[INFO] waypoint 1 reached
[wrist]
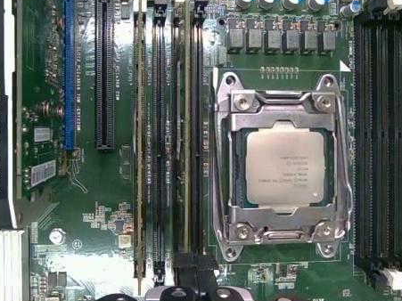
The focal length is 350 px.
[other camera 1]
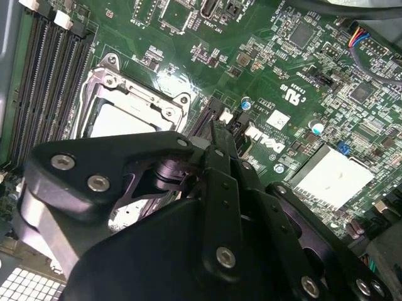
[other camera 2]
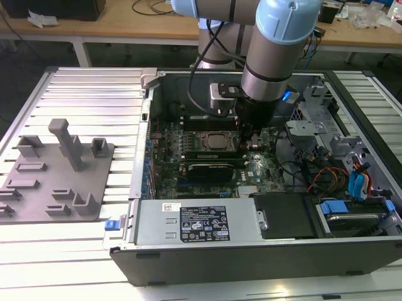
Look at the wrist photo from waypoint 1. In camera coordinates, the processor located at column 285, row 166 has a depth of 19cm.
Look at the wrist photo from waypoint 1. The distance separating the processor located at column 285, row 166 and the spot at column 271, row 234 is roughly 4cm.
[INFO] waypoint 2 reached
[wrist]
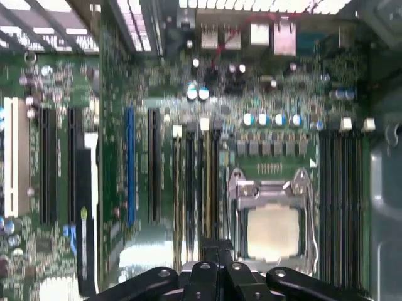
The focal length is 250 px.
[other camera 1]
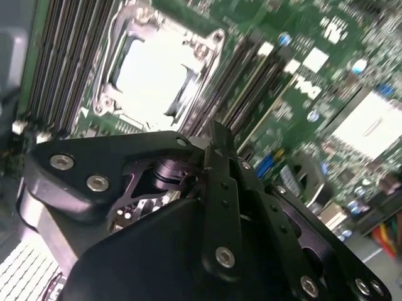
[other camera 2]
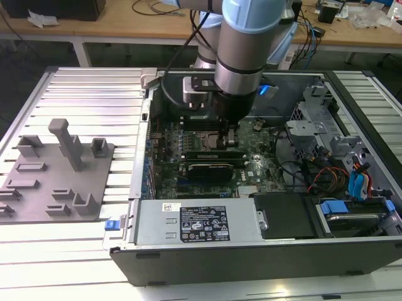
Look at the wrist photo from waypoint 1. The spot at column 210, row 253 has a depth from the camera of 20cm.
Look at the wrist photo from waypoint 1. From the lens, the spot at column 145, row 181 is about 19cm away.
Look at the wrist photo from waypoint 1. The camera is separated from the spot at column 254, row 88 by 20cm.
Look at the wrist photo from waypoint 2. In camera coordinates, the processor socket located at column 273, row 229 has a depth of 20cm.
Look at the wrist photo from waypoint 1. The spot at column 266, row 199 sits 19cm from the camera.
